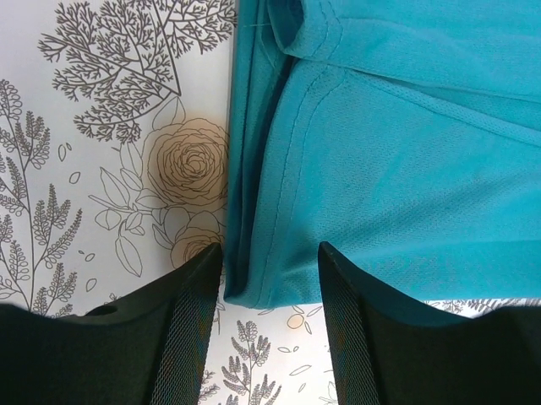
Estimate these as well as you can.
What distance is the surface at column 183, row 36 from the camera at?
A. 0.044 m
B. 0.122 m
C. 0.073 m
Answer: B
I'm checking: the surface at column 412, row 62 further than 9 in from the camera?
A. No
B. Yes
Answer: A
